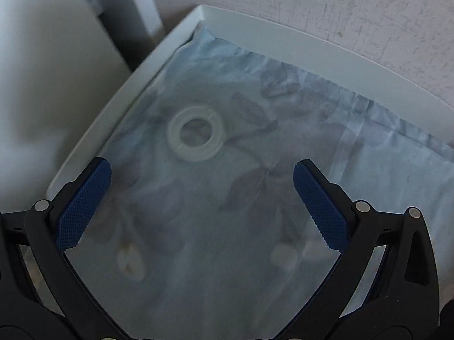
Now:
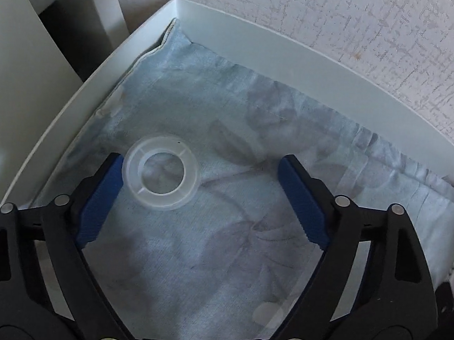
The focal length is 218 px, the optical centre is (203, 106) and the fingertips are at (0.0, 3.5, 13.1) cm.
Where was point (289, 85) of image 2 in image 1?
[293, 64]
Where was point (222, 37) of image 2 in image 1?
[238, 32]
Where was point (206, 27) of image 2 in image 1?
[225, 25]
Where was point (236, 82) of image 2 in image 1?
[251, 65]
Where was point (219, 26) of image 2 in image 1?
[234, 23]
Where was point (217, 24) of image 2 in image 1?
[233, 22]
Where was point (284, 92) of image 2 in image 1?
[290, 70]
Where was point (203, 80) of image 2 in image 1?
[226, 65]
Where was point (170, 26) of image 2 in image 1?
[198, 26]
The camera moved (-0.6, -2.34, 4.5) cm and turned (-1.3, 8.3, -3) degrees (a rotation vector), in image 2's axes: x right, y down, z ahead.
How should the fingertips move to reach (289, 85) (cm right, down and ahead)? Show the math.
Same point in image 1: (293, 64)
Lens distortion: too large to triangulate
Depth by eye: about 13.9 cm
Right of the camera: about 5.8 cm
Down from the camera: about -1.4 cm
From the fingertips = (right, down, depth) - fingertips = (5.8, -1.4, 13.9) - (0.0, 3.5, 13.1) = (5.8, -4.9, 0.8) cm
Would the fingertips close on that exact spot? no
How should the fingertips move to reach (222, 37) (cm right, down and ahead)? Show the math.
Same point in image 1: (238, 32)
Lens distortion: too large to triangulate
Depth by eye: about 14.4 cm
Right of the camera: about 1.3 cm
Down from the camera: about -4.8 cm
From the fingertips = (right, down, depth) - fingertips = (1.3, -4.8, 14.4) - (0.0, 3.5, 13.1) = (1.3, -8.3, 1.3) cm
Would the fingertips close on that exact spot? no
